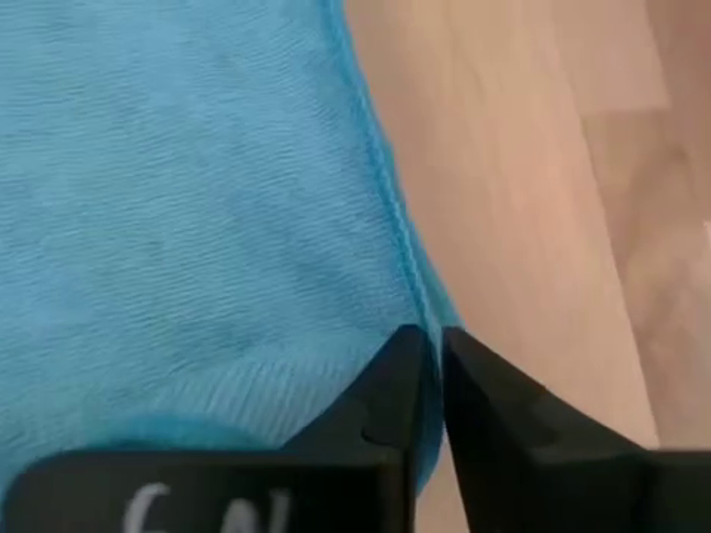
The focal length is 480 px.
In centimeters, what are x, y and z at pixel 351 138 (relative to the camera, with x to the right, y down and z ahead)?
(-0.1, -3.7, 14.0)

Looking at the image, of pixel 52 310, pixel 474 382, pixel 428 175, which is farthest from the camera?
pixel 428 175

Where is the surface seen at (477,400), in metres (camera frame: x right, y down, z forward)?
(0.020, 0.022, 0.078)

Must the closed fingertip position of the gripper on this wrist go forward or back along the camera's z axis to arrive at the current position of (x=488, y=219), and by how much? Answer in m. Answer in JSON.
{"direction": "forward", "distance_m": 0.046}

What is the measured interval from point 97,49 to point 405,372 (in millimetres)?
116

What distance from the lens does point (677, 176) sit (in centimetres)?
17.0

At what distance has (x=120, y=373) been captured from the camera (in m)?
0.12

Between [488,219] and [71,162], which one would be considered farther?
[488,219]

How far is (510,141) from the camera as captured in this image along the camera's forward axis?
0.16m

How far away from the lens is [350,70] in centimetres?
14.1

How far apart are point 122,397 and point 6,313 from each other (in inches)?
1.28

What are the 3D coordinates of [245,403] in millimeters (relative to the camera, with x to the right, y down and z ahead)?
(-27, 34, 123)

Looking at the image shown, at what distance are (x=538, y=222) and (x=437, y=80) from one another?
58 mm

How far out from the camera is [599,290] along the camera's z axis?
156 millimetres

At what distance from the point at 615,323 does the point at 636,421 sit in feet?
0.10

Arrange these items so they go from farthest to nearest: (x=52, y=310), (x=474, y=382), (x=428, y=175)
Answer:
(x=428, y=175)
(x=52, y=310)
(x=474, y=382)

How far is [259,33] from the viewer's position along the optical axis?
0.452 feet

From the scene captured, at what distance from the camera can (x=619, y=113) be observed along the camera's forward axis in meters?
0.17

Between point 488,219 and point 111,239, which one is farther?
point 488,219

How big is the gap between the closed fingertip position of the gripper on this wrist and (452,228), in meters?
0.05

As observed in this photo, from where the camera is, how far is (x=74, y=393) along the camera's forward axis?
0.12 m

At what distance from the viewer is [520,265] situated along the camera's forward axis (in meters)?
0.15

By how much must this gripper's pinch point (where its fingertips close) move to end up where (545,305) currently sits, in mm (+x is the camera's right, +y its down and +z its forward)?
(42, -6, 44)

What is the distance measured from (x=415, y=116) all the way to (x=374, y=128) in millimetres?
21

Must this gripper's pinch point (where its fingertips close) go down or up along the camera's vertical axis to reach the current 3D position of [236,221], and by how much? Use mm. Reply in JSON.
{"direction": "up", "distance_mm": 31}

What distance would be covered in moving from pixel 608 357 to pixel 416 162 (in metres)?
0.09
